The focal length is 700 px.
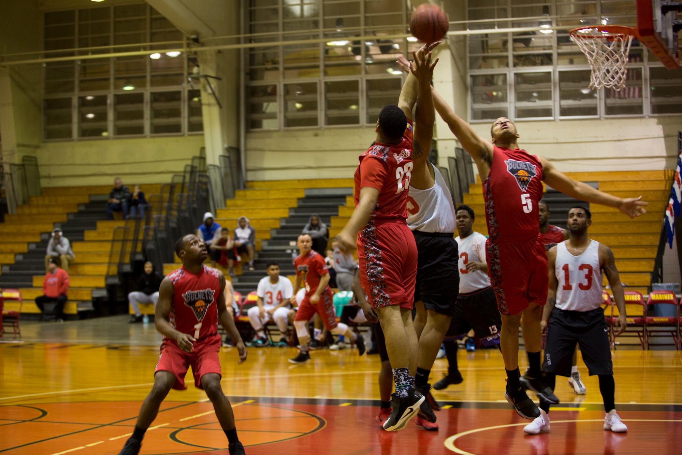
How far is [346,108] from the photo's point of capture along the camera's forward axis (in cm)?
1839

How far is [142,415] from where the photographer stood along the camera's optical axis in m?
4.23

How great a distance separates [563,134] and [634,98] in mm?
1893

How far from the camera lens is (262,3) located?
1864 cm

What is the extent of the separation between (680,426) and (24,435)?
489 centimetres

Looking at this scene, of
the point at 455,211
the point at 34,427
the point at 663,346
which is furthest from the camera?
the point at 663,346

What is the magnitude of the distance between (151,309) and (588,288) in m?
11.5

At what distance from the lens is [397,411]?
157 inches

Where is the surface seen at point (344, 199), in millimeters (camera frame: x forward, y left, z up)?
(17172, -76, 689)

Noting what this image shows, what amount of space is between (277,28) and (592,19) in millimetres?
7953

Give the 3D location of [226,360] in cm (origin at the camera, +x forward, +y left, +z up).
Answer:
(974, 160, -186)

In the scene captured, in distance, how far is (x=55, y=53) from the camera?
2041cm

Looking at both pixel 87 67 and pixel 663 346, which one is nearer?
pixel 663 346

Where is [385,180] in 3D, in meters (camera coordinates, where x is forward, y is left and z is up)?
(4.11, -0.26, 0.28)

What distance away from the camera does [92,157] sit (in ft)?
65.4

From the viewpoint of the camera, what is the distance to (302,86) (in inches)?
733

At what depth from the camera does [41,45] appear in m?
20.3

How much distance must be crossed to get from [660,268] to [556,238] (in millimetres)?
6597

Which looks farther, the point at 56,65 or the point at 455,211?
the point at 56,65

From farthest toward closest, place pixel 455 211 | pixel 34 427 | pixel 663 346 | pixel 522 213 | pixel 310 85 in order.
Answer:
pixel 310 85 → pixel 663 346 → pixel 455 211 → pixel 34 427 → pixel 522 213

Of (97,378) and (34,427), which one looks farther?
(97,378)

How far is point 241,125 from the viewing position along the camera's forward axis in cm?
1841

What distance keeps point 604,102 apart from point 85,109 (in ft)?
46.5
